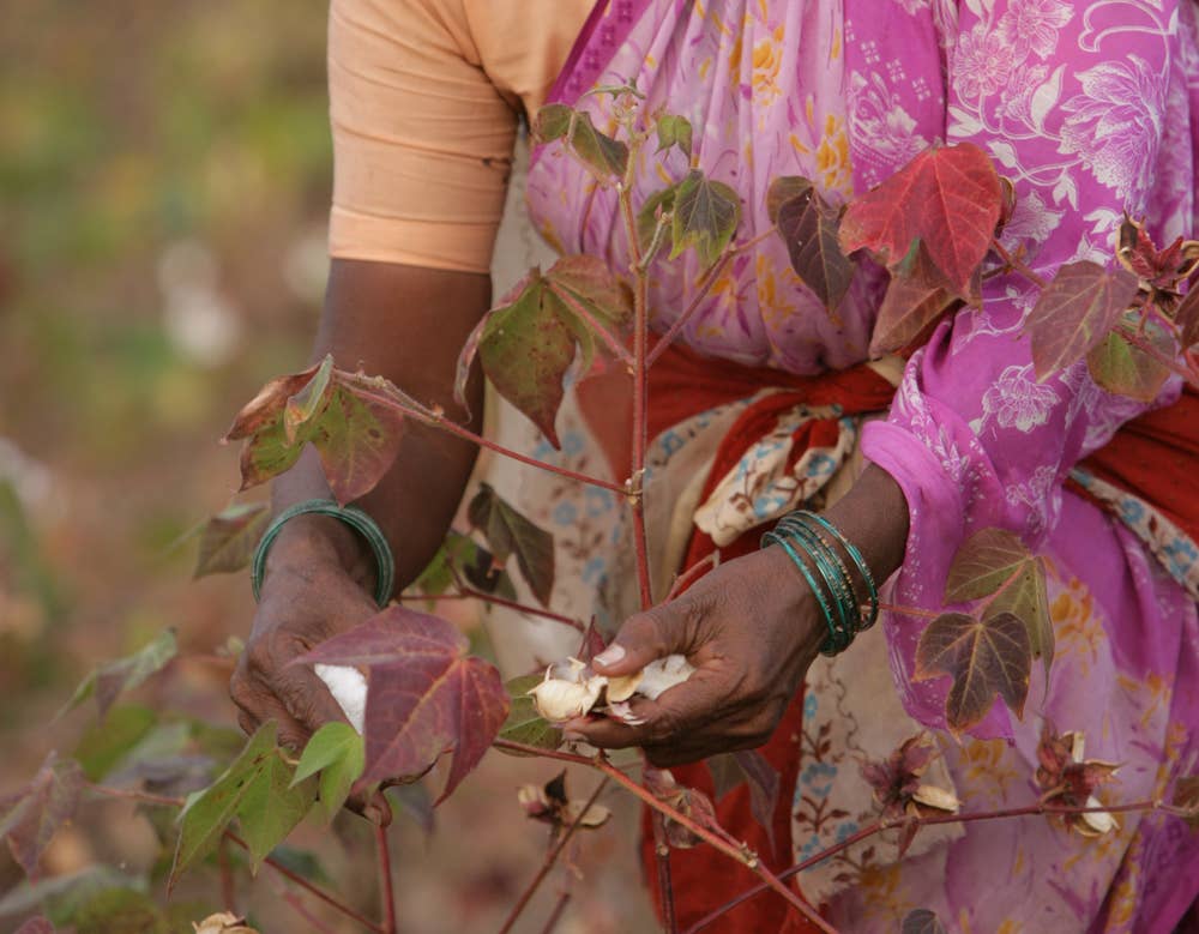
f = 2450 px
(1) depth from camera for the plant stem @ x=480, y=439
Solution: 114.9 centimetres from the camera.
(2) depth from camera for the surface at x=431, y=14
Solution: 135.5 centimetres from the camera.
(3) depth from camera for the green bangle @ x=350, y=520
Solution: 131.4 centimetres from the camera.
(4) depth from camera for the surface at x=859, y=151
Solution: 125.5 centimetres from the camera.
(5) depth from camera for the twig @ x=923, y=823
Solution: 123.1 centimetres from the camera.
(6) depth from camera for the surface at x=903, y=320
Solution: 113.8 centimetres from the camera.
